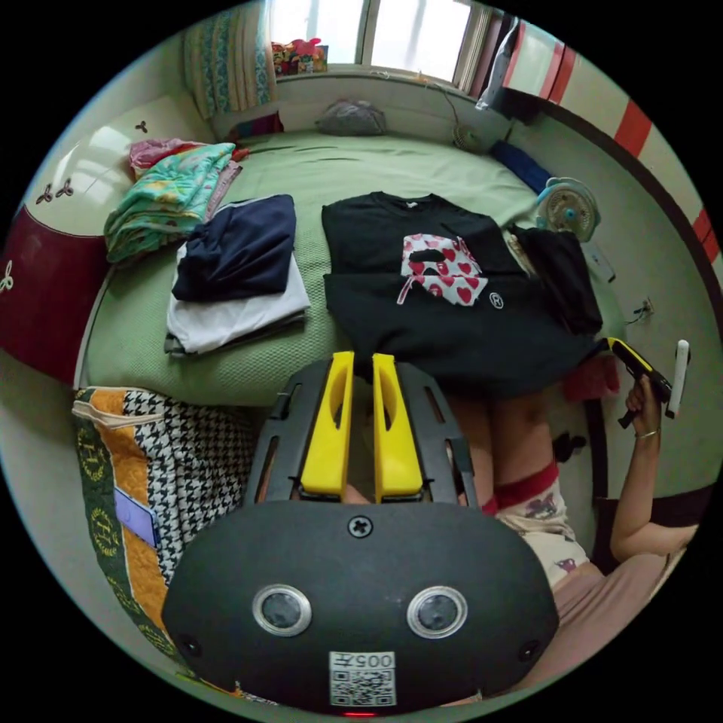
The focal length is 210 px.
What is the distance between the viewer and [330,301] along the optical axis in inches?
13.88

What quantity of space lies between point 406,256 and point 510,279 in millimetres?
266

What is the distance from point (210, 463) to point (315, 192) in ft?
2.474

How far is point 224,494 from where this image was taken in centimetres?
37.8

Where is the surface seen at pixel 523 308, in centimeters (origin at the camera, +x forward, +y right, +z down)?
(39.4, 36.4, -13.3)

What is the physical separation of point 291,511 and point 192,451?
1.500ft

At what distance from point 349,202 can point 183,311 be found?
457 millimetres

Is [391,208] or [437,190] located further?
[437,190]

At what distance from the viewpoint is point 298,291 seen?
1.127 ft

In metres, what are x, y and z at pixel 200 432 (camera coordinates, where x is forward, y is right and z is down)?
(0.360, -0.355, 0.143)

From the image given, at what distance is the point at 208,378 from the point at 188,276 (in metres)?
0.192

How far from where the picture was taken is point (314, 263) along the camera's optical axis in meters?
0.378

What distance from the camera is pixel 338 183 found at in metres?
0.495

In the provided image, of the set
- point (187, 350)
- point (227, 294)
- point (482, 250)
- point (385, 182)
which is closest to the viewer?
point (187, 350)

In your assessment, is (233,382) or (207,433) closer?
(233,382)

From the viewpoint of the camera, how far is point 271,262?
1.106 ft

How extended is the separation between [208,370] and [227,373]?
38mm

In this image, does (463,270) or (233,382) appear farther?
(463,270)

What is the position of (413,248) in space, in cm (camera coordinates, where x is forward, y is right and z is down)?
(41.3, 10.7, -25.6)

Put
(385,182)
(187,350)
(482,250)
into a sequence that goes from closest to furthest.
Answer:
1. (187,350)
2. (482,250)
3. (385,182)

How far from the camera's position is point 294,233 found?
361 mm

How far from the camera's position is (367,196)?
466 mm

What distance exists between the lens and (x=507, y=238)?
46.7cm
